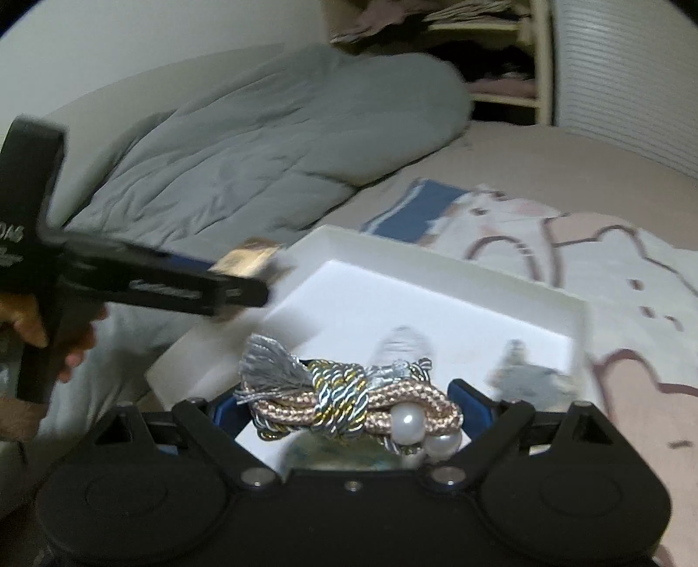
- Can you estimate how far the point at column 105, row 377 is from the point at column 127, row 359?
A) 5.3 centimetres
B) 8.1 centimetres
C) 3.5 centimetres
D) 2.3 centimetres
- C
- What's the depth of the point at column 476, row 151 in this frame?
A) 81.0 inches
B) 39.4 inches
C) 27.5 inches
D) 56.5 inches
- C
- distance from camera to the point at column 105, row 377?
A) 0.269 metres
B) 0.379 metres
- A
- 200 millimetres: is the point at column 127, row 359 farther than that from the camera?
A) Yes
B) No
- A
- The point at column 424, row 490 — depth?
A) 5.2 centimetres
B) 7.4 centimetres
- A
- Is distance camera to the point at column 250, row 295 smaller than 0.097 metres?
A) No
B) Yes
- A
